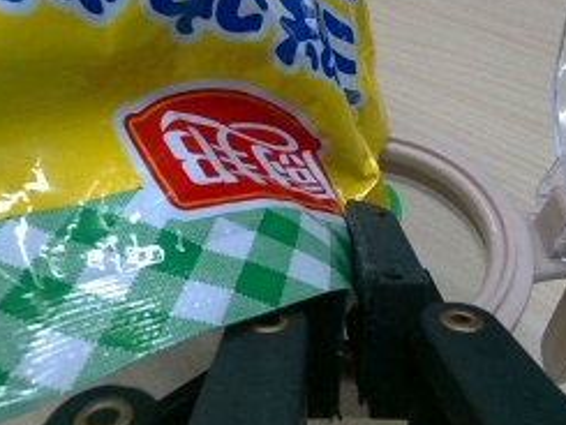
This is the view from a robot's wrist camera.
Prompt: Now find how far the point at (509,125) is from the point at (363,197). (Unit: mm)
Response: ~221 millimeters.

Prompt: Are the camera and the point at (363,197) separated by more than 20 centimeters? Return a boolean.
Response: False

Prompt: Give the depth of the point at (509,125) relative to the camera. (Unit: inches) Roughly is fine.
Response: ~11 inches.

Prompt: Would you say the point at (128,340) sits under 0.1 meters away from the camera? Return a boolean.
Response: True

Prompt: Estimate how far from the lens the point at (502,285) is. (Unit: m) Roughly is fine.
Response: ~0.11 meters.

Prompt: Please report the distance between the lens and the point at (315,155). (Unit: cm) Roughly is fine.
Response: ~9 centimeters.

